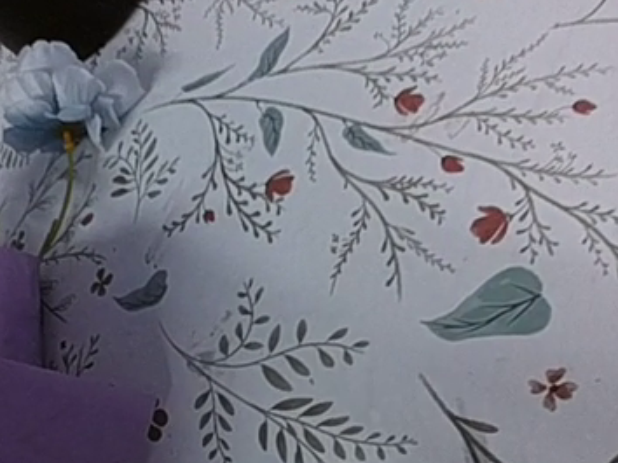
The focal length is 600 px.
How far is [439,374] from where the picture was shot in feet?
0.497

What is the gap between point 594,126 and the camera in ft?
0.519

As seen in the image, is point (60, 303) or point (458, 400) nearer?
point (458, 400)

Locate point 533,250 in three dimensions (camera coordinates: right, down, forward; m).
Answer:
(0.061, 0.004, 0.153)

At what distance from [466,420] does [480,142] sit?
0.272ft

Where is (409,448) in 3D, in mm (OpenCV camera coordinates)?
(26, 56, 147)

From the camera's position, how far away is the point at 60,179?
28.7 centimetres

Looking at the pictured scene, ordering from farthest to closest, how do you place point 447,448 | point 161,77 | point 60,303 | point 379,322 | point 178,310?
point 161,77
point 60,303
point 178,310
point 379,322
point 447,448

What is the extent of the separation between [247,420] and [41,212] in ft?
0.574

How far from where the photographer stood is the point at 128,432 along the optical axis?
0.182m

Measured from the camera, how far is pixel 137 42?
0.305m

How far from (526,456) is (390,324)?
5.4 cm

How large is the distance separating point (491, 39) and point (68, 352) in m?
0.201

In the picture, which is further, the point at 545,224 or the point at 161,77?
the point at 161,77

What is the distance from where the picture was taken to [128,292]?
22.4 centimetres

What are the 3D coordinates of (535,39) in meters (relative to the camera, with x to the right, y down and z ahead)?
(0.074, -0.065, 0.181)

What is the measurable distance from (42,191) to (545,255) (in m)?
0.249

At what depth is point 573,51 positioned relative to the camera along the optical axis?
0.172m

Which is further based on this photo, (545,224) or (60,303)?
(60,303)

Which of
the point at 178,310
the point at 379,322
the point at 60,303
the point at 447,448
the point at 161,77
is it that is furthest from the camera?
the point at 161,77

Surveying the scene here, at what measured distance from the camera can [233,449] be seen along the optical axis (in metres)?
0.172

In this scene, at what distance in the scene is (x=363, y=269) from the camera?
177 millimetres
